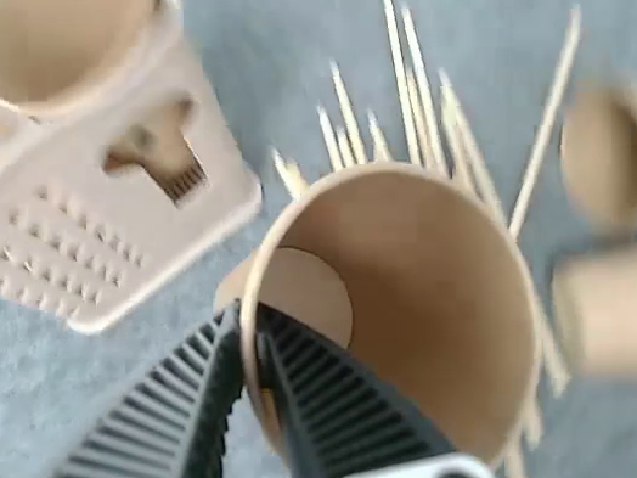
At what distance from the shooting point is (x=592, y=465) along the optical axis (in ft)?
0.907

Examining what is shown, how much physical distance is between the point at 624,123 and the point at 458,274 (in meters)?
0.203

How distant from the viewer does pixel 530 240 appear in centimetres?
29.9

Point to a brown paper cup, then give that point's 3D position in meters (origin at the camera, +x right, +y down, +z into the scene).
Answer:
(398, 304), at (0.027, 0.022, 0.189)

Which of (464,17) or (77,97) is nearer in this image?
(77,97)

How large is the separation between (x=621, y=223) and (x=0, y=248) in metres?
0.298

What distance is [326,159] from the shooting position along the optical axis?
0.327m

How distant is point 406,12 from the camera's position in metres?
0.337

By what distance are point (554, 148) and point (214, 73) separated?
0.203m

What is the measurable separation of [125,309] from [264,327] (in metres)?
0.222

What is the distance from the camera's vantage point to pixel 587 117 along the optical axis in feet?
1.023

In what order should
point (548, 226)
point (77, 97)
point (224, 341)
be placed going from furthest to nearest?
point (548, 226) → point (77, 97) → point (224, 341)

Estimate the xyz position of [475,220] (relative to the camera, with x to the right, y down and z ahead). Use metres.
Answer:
(0.043, -0.005, 0.152)

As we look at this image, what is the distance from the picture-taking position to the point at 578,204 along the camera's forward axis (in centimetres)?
30.3

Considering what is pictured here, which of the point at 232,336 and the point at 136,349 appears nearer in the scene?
the point at 232,336

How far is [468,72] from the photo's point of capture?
1.063ft

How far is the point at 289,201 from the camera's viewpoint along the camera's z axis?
325 millimetres

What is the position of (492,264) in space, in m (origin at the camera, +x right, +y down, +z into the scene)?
(0.048, 0.007, 0.156)
